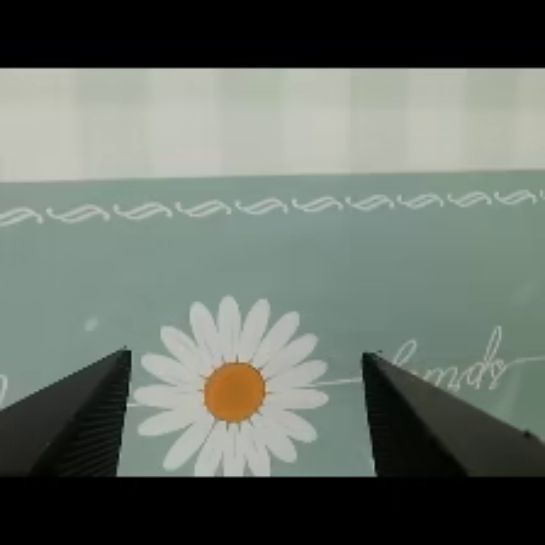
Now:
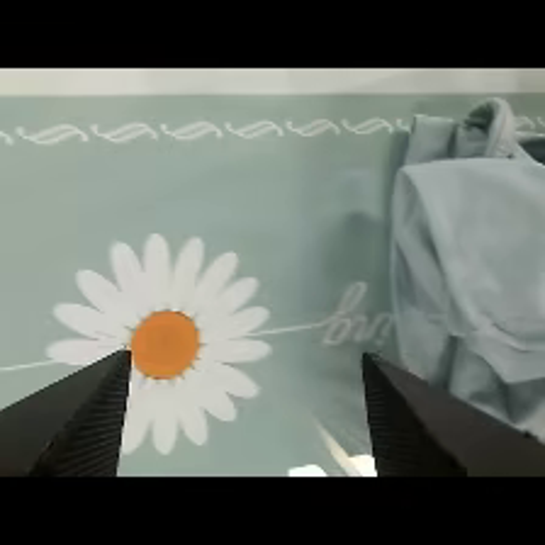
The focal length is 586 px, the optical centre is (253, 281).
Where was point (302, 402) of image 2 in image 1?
[357, 448]
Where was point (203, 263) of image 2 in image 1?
[268, 321]
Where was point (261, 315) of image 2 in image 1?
[320, 367]
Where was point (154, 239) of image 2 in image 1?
[227, 300]
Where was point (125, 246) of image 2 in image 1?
[202, 306]
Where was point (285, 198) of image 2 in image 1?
[344, 263]
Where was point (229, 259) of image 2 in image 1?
[292, 317]
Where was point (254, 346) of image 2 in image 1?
[313, 395]
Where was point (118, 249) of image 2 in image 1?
[195, 308]
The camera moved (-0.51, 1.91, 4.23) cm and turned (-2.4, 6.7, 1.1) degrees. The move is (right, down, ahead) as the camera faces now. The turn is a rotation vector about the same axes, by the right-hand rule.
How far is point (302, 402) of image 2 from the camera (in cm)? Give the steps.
In image 1: (357, 448)
Lens distortion: small
With the camera's turn undone = (357, 448) rotated by (2.4, -6.7, -1.1) degrees = (290, 418)
Shift in y = 418 - 402 = 16 px
Pixels from centre = 418 - 281 = 137 px
Depth = (focal length * move down - pixels from centre * move ahead) / shift = (586 * 1.91 - 137 * 4.23) / 16 = (1119.26 - 579.51) / 16 = 539.75 / 16 = 33.7 cm
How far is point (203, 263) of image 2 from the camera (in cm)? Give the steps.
In image 1: (268, 321)
Lens distortion: small
With the camera's turn undone = (268, 321) rotated by (2.4, -6.7, -1.1) degrees = (200, 297)
Shift in y = 297 - 263 = 34 px
Pixels from centre = 297 - 281 = 16 px
Depth = (focal length * move down - pixels from centre * move ahead) / shift = (586 * 1.91 - 16 * 4.23) / 34 = (1119.26 - 67.68) / 34 = 1051.58 / 34 = 30.9 cm
